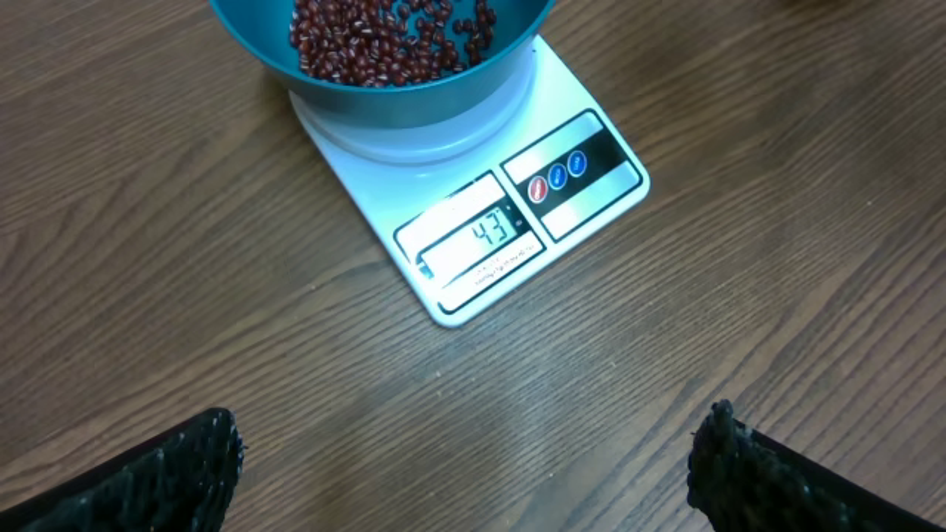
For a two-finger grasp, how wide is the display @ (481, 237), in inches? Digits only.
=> 0.8
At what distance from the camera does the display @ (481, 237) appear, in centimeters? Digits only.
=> 26.7
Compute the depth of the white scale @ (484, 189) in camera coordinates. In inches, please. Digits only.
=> 10.7
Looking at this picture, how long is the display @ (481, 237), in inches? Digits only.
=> 2.1
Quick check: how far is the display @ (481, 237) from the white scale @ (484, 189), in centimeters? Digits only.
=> 2.7
